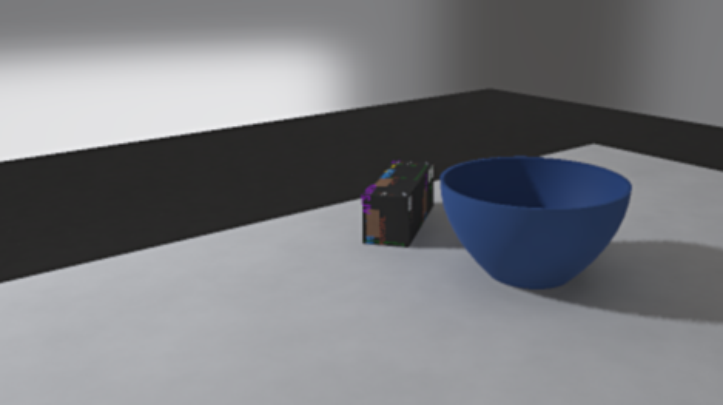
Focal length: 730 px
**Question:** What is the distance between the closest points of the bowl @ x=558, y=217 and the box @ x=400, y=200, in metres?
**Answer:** 0.04 metres.

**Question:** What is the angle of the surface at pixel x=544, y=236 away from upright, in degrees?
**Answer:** 16 deg.

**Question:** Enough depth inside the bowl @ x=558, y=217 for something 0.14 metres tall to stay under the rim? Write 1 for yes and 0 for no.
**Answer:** 0

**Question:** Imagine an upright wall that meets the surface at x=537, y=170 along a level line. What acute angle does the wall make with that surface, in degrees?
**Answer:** 8 deg.

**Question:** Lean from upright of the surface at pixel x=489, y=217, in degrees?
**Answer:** 9 deg.

